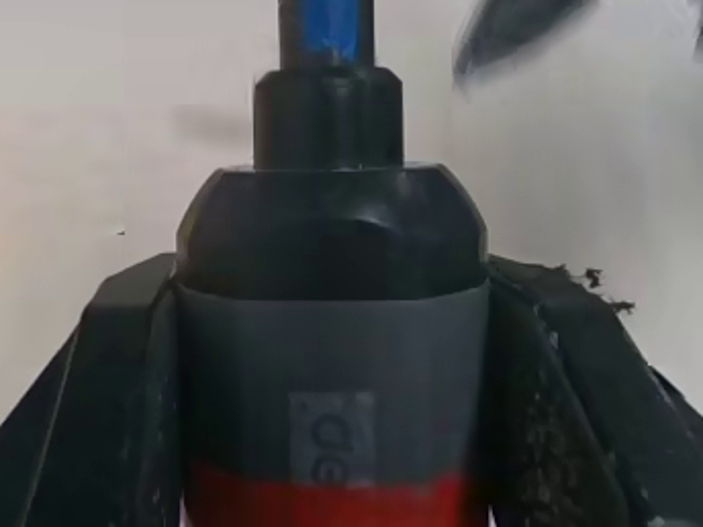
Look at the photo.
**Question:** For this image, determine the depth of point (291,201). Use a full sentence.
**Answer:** The range from the camera to point (291,201) is 0.077 m.

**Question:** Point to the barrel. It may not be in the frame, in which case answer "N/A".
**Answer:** (332,327)

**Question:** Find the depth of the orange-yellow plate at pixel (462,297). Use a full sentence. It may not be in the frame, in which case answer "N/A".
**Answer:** N/A

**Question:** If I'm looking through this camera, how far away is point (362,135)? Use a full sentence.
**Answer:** The estimated depth of point (362,135) from the camera is 0.081 m.

